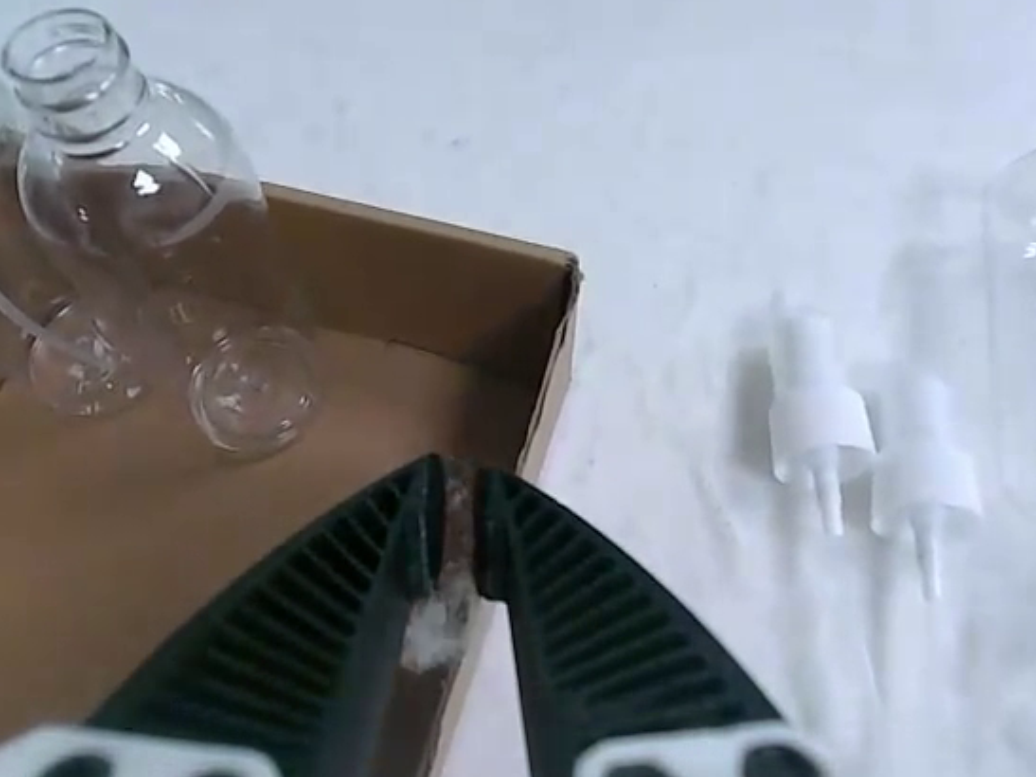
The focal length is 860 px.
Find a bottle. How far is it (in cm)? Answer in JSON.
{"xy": [137, 184], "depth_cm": 15.2}
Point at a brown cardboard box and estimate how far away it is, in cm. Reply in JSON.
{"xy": [46, 546], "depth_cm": 22.0}
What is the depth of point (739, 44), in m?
0.29
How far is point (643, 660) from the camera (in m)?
0.09
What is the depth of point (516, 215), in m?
0.26
